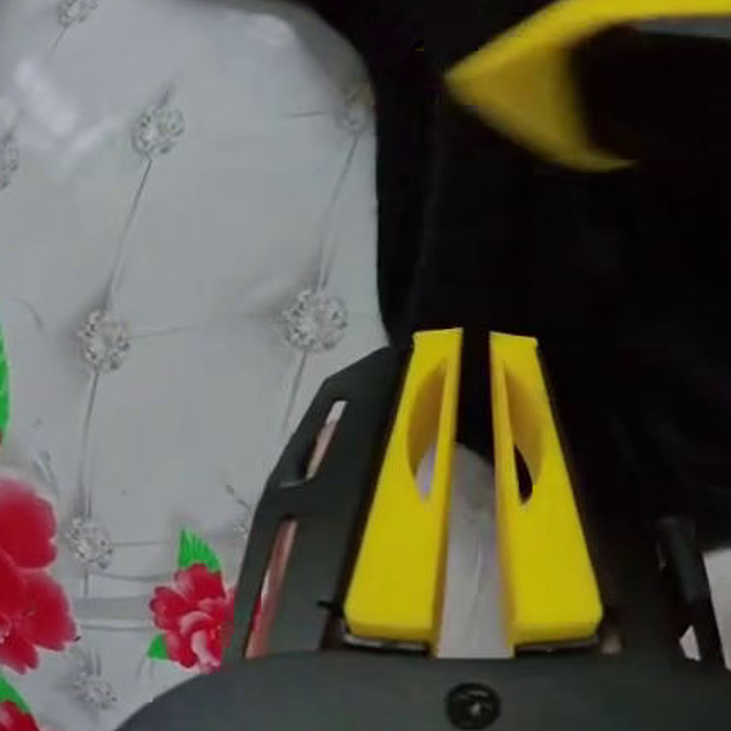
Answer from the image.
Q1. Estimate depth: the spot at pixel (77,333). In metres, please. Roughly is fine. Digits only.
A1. 0.27

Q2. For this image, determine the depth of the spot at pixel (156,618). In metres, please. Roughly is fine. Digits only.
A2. 0.28

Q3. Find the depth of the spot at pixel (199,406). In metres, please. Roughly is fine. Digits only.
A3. 0.27

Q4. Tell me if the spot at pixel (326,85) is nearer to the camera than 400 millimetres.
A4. Yep

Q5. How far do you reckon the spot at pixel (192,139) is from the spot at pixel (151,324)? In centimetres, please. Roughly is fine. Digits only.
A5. 11

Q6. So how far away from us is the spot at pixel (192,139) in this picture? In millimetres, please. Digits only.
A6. 264

